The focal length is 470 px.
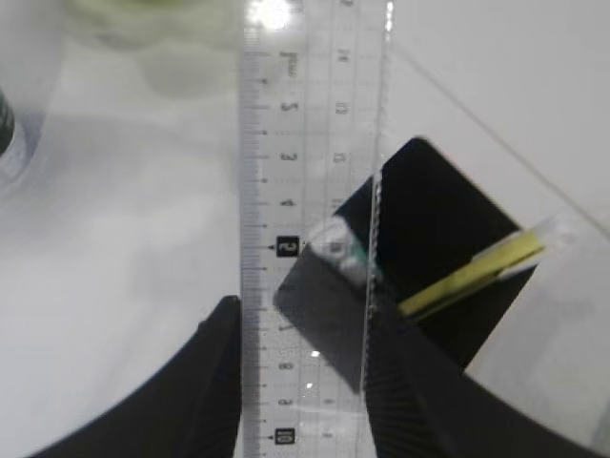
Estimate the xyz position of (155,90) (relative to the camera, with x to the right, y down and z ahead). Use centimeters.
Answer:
(-9.7, -7.8, 30.2)

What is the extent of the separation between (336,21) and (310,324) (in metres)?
0.070

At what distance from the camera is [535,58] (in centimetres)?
37.6

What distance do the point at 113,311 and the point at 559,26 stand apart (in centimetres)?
40.2

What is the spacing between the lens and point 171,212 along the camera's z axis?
27.5 centimetres

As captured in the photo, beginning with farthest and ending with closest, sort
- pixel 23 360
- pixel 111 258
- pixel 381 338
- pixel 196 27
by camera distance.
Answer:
pixel 196 27 → pixel 111 258 → pixel 23 360 → pixel 381 338

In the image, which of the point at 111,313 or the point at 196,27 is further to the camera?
the point at 196,27

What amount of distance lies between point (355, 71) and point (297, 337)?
0.064 m

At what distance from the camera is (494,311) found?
18.9 centimetres

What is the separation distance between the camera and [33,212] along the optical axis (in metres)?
0.260

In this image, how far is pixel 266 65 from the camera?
100 millimetres

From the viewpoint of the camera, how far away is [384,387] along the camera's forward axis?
0.092 m

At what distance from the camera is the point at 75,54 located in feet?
0.985

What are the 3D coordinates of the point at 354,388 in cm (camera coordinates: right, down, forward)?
(1.2, 4.6, 12.1)

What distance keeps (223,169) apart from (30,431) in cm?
16.7

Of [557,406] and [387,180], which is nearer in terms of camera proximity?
[387,180]

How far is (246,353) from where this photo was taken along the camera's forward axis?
0.361 ft

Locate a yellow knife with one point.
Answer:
[472, 277]

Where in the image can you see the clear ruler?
(305,143)
